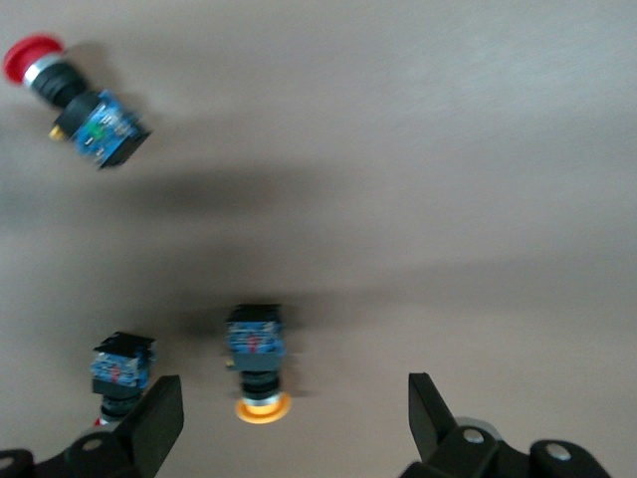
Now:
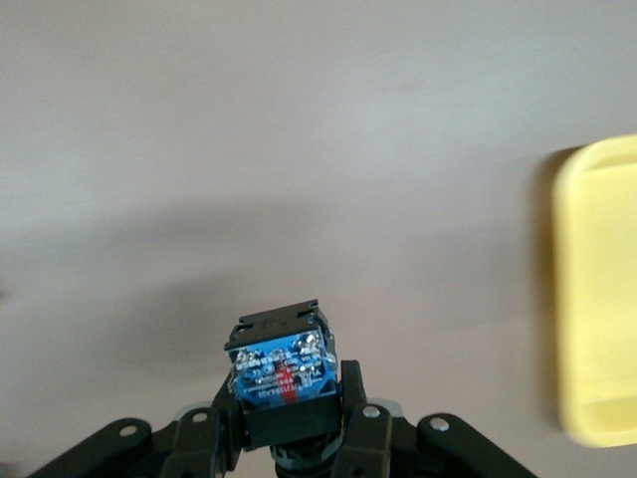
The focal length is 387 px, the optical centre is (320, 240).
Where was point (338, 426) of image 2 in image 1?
on the gripper
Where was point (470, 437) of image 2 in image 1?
on the gripper
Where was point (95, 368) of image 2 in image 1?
[273, 240]
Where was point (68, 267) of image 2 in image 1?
[257, 105]
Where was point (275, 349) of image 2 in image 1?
moved
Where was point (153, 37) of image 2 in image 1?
out of view
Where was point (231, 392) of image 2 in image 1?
on the gripper
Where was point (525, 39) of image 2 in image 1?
out of view
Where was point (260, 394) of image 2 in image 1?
moved
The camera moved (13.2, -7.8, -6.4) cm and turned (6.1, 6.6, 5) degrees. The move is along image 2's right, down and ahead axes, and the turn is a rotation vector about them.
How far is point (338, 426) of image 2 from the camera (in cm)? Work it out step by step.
Match in image 1: it moves with the camera, so can't triangulate
Depth by eye ≈ 13.1 cm
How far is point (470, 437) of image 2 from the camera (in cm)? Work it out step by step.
Match in image 1: it moves with the camera, so can't triangulate
Depth by eye ≈ 10.2 cm
